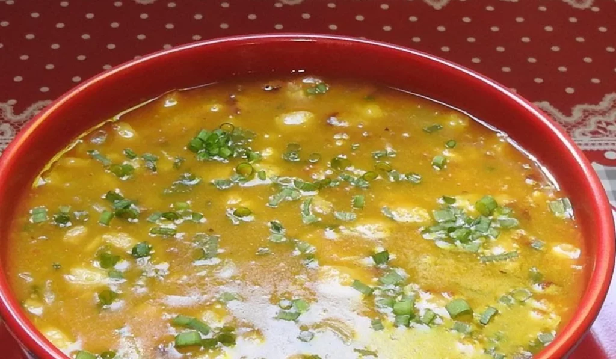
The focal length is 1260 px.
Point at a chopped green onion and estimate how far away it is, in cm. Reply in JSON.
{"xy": [498, 257], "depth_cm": 42.6}
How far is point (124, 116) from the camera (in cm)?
47.7
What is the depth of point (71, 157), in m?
0.46
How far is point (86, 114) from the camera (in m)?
0.46
